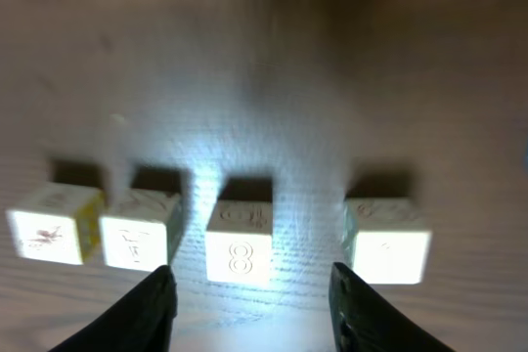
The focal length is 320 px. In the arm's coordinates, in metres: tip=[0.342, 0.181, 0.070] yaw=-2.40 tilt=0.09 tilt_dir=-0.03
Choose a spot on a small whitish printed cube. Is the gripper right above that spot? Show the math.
Small whitish printed cube: at (52, 219)
Spot straight below the gripper: (257, 187)
Offset right in the picture ≈ -0.098 m
Offset up in the picture ≈ -0.009 m
Picture right, in the arm's axes = (cos(yaw), sin(yaw)) = (cos(-2.40), sin(-2.40)) = (-0.737, -0.675)
Picture up, in the arm's axes = (-sin(yaw), cos(yaw)) = (0.675, -0.737)
Move = offset right × picture right + offset up × picture up = -0.098 × (-0.737, -0.675) + (-0.009) × (0.675, -0.737) = (0.066, 0.073) m
New position = tip + move = (0.342, 0.181) + (0.066, 0.073) = (0.408, 0.254) m
Distance to move = √(0.066² + 0.073²) = 0.098 m
Lined up (within 0.02 m)? 0.098 ≥ 0.02, so no
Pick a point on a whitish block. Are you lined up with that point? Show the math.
Whitish block: at (387, 236)
Spot straight below the gripper: (257, 187)
Offset right in the picture ≈ 0.060 m
Offset up in the picture ≈ -0.009 m
Picture right, in the arm's axes = (cos(yaw), sin(yaw)) = (cos(-2.40), sin(-2.40)) = (-0.737, -0.675)
Picture up, in the arm's axes = (-sin(yaw), cos(yaw)) = (0.675, -0.737)
Move = offset right × picture right + offset up × picture up = 0.060 × (-0.737, -0.675) + (-0.009) × (0.675, -0.737) = (-0.050, -0.034) m
New position = tip + move = (0.342, 0.181) + (-0.050, -0.034) = (0.292, 0.147) m
Distance to move = √((-0.050)² + (-0.034)²) = 0.060 m
Lined up (within 0.02 m)? 0.060 ≥ 0.02, so no
